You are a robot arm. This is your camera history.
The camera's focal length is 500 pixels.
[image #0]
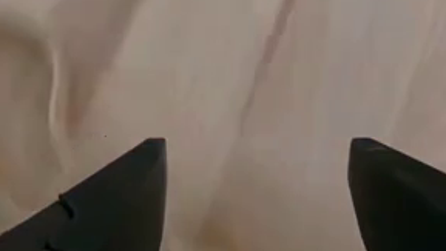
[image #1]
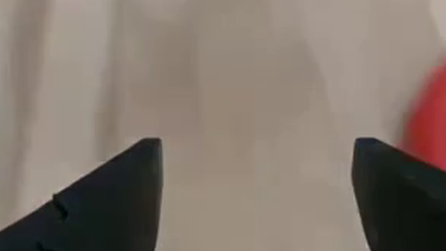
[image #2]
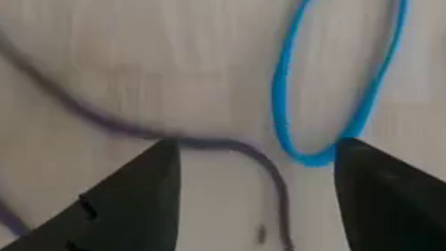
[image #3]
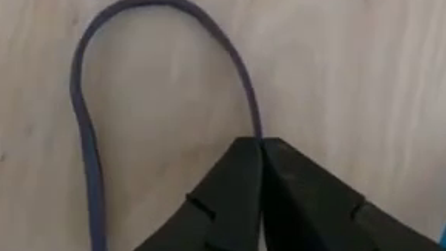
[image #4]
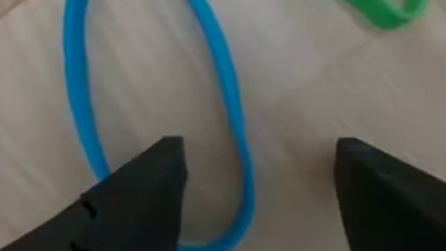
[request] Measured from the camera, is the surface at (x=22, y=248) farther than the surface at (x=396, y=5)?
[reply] no
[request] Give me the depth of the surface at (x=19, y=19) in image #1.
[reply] The depth of the surface at (x=19, y=19) in image #1 is 30.5 cm.
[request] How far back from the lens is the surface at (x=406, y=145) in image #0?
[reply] Along the camera's viewing axis, the surface at (x=406, y=145) in image #0 is 16.6 cm out.
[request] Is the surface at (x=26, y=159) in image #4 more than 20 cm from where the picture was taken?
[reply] no
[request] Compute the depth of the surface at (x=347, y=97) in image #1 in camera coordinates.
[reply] The camera is separated from the surface at (x=347, y=97) in image #1 by 27.1 cm.
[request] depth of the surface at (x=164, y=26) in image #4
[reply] The range from the camera to the surface at (x=164, y=26) in image #4 is 10.6 cm.
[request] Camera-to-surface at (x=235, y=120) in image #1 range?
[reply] The surface at (x=235, y=120) in image #1 is at a depth of 26.7 cm.
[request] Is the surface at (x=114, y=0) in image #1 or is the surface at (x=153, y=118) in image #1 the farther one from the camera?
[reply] From the camera's viewpoint, the farther of the surface at (x=114, y=0) in image #1 and the surface at (x=153, y=118) in image #1 is the surface at (x=114, y=0) in image #1.
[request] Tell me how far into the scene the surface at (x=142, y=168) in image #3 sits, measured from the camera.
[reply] The surface at (x=142, y=168) in image #3 is at a depth of 11.2 cm.
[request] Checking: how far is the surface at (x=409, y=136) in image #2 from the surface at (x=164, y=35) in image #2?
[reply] The actual distance between the surface at (x=409, y=136) in image #2 and the surface at (x=164, y=35) in image #2 is close to 8.5 cm.
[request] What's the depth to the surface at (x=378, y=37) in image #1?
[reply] The surface at (x=378, y=37) in image #1 sits 29.0 cm from the camera.
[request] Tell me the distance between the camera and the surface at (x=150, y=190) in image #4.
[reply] Looking through the camera, the surface at (x=150, y=190) in image #4 is about 8.0 cm away.
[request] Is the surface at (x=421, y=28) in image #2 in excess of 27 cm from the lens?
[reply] no
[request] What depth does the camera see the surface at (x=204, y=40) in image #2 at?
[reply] The camera sees the surface at (x=204, y=40) in image #2 at a depth of 14.2 cm.
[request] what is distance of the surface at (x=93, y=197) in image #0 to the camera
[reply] The surface at (x=93, y=197) in image #0 sits 7.7 cm from the camera.
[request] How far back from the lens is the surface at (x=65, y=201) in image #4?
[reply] In camera coordinates, the surface at (x=65, y=201) in image #4 has a depth of 10.8 cm.
